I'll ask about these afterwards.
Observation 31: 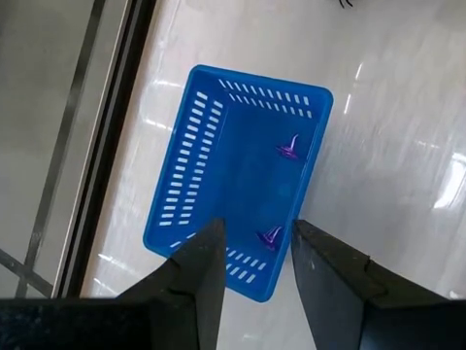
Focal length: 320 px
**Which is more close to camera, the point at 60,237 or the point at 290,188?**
point at 290,188

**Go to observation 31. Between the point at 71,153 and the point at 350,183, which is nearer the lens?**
point at 350,183

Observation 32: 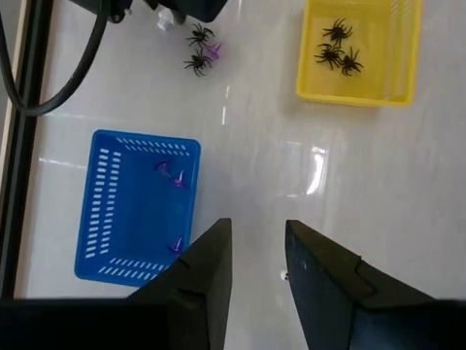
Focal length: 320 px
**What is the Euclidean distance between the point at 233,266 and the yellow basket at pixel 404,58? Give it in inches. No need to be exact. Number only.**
11

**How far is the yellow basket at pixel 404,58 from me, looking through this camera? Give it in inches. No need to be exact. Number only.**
13

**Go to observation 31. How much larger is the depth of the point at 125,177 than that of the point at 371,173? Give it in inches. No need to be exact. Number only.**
4

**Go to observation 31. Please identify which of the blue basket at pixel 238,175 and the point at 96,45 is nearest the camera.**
blue basket at pixel 238,175

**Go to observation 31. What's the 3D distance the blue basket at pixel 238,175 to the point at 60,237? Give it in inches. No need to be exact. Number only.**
59

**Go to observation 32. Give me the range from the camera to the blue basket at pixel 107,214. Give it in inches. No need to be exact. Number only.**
14

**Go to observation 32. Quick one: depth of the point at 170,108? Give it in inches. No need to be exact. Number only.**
15

